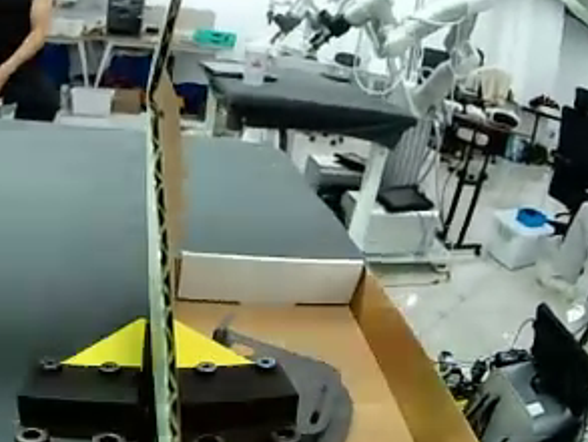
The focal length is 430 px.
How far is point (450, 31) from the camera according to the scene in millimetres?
1566

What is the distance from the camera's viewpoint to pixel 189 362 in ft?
0.29

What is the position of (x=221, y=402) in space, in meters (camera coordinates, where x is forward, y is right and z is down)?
(0.077, -0.012, 0.035)

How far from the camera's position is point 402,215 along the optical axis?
6.003 ft

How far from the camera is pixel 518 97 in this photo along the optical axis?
5469 millimetres

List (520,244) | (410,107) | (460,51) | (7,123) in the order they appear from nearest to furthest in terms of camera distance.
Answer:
(7,123) < (460,51) < (410,107) < (520,244)

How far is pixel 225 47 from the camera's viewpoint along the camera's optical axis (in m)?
4.17

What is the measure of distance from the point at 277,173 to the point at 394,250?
1.42 m

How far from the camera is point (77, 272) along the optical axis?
28.7 centimetres

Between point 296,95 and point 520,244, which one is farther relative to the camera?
point 520,244

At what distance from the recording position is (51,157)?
0.48m

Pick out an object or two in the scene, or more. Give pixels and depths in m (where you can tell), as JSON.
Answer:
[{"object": "box", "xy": [398, 400], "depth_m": 0.235}, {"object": "lid", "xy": [167, 139]}]

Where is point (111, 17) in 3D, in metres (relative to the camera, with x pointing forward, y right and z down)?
(3.662, -1.772, -2.089)

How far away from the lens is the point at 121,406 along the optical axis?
2.78 inches

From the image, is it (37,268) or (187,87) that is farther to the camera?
(187,87)

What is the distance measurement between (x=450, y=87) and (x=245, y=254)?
172.3cm

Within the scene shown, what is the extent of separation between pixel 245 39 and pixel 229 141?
419.2 centimetres

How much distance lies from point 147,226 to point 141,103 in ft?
12.92
